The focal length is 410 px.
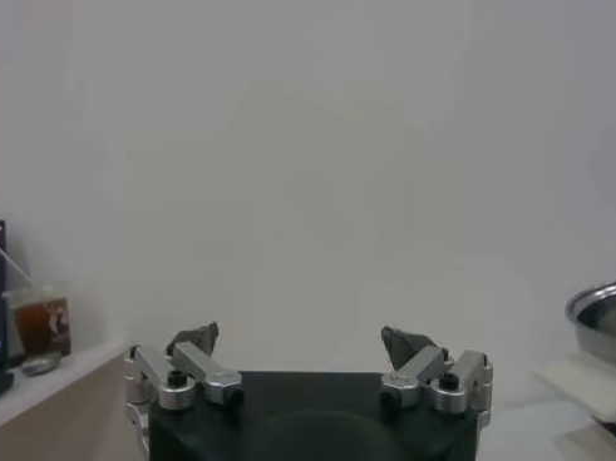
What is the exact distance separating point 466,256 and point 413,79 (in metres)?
0.29

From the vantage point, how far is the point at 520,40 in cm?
65.0

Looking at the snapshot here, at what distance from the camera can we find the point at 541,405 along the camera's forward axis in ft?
2.04

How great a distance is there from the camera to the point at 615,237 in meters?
0.63

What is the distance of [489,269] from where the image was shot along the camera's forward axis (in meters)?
0.65

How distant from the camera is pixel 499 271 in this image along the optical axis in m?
0.65

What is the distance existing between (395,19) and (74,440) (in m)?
0.93

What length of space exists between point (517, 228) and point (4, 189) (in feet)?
2.98

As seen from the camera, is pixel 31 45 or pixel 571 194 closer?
pixel 571 194

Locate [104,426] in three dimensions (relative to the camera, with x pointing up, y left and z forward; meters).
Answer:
(-0.358, 0.371, 0.727)

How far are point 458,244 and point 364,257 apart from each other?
0.481ft

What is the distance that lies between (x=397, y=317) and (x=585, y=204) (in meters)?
0.33

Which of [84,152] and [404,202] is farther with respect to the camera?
[84,152]

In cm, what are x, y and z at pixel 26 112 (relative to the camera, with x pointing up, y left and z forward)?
(22.3, 53.0, 74.4)

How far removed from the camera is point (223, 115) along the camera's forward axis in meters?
0.70

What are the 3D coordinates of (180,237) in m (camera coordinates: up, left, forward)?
(-0.012, 0.224, 0.709)

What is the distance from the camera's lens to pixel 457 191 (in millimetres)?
658

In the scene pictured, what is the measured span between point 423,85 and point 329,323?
41.1cm

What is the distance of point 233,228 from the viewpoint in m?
0.70

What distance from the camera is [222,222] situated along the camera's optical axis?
701mm

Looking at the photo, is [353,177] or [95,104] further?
[95,104]
